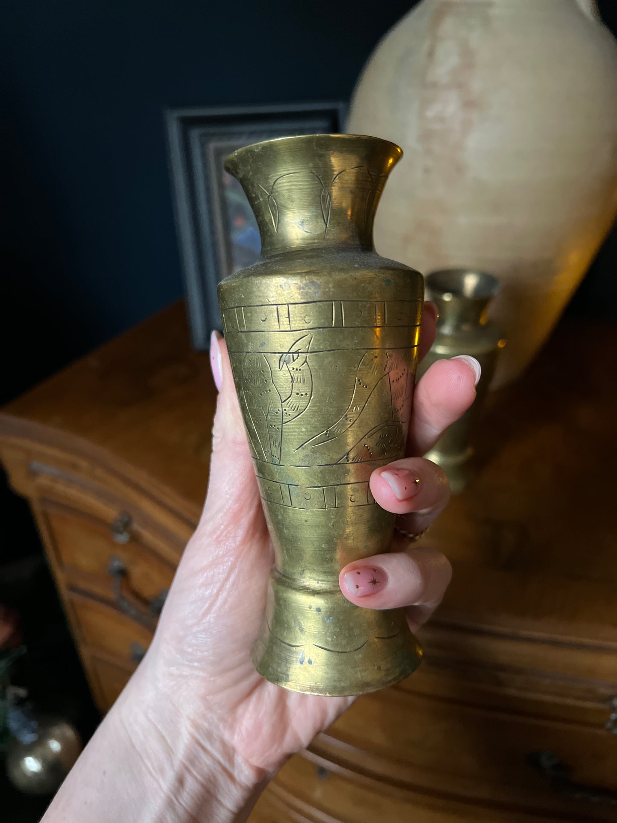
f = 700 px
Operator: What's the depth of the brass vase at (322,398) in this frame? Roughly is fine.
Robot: 18 cm
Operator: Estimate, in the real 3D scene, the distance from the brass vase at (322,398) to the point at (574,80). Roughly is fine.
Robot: 16 cm
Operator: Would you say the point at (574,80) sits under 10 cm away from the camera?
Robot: No
